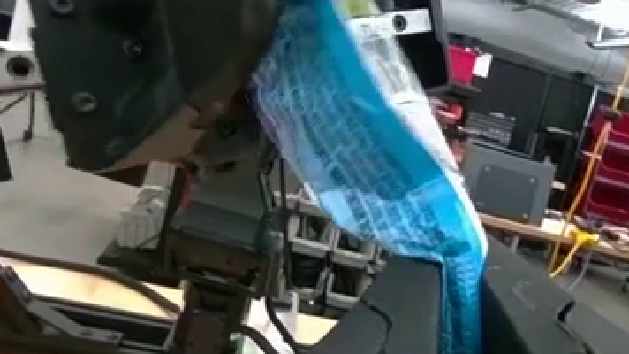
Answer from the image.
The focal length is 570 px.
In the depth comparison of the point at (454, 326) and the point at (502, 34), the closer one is the point at (454, 326).
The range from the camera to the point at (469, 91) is 210.2cm.
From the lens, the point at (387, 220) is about 9.5cm away.
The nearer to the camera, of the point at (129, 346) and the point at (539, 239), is the point at (129, 346).
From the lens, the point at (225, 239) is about 46.6cm away.
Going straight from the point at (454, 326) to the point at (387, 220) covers 2.1cm.
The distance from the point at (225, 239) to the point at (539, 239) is 188.2cm.
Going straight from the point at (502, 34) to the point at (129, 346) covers 462.4cm.
